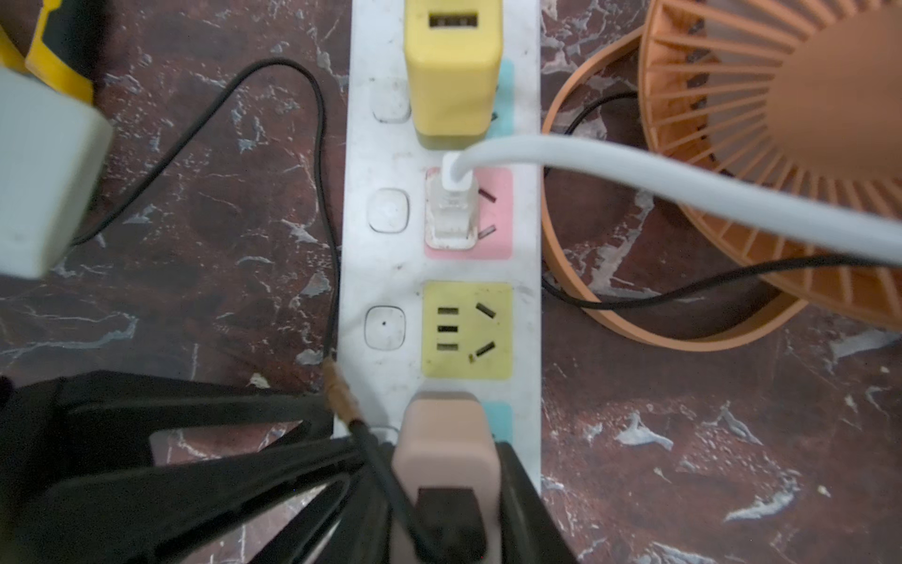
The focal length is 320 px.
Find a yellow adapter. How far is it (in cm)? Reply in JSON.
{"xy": [452, 30], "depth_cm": 8.1}
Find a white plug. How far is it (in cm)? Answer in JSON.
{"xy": [452, 196], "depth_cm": 10.5}
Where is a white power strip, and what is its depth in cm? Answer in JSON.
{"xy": [390, 267], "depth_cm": 12.3}
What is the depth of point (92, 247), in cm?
15.4
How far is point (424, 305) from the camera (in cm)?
12.1
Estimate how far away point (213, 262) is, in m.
0.15
